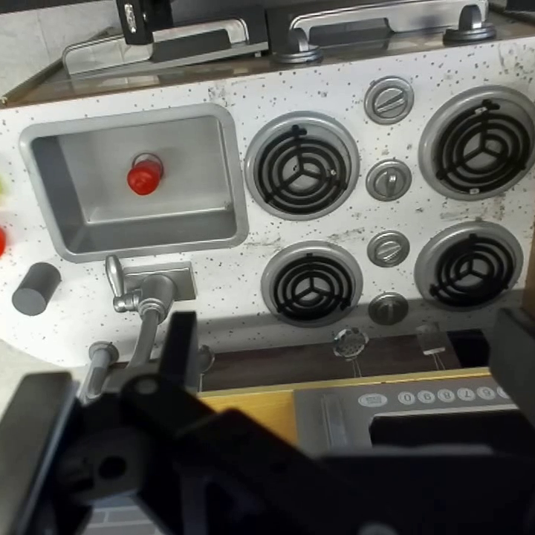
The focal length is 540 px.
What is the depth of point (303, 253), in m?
0.68
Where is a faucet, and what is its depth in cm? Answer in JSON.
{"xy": [148, 299], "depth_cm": 65.4}
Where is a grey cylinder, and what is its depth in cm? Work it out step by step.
Pixel: (42, 279)
Edges: (21, 313), (52, 265)
Apparent size = sqrt((52 - 21)**2 + (313 - 265)**2) = 57 px
Real size ~ 7.3 cm
Distance from the camera = focal length * real size / apparent size = 540 * 7.3 / 57 = 69.2 cm
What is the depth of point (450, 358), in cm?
69.6
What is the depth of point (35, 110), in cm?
60.3
